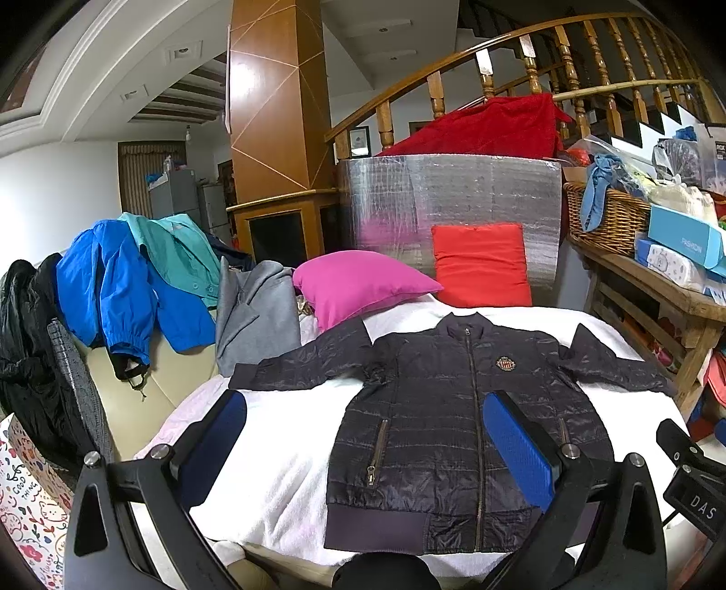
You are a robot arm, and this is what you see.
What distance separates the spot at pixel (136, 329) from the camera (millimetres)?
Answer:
About 473mm.
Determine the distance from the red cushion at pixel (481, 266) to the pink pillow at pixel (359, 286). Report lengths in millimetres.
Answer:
They're about 578mm apart.
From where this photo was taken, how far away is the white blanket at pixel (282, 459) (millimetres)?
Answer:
456mm from the camera.
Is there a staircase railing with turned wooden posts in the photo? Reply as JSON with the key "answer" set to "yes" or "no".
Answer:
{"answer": "yes"}
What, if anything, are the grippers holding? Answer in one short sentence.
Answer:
The grippers are open and are not holding anything.
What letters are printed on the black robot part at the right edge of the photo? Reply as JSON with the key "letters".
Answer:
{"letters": "DAS"}
